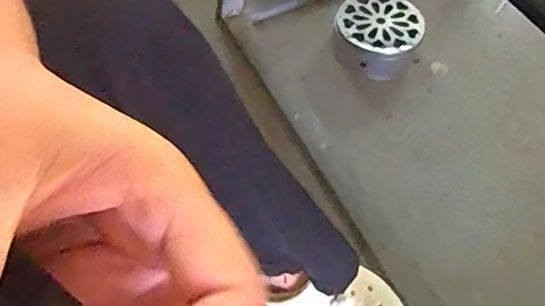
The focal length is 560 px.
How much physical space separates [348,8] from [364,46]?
0.268 feet

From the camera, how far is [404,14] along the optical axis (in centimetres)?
86.9

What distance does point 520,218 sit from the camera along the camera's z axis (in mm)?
803

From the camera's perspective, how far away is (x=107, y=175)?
146 mm

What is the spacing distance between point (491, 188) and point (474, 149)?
0.214ft

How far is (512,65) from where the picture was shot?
0.901 meters

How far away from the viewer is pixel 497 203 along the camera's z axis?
817mm

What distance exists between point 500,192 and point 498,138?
0.089 m

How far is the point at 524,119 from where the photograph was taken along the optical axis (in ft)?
2.849

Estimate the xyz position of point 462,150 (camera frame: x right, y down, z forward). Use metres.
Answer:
(0.287, -0.008, 0.857)

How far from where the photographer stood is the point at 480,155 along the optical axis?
85.2 centimetres

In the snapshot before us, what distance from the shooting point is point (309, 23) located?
3.041 ft

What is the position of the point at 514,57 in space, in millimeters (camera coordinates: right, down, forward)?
(393, -159, 903)

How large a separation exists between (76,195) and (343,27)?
2.505ft

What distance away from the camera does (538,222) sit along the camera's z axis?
79.8cm

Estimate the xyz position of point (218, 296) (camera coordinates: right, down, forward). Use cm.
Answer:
(-1.3, 3.4, 14.2)
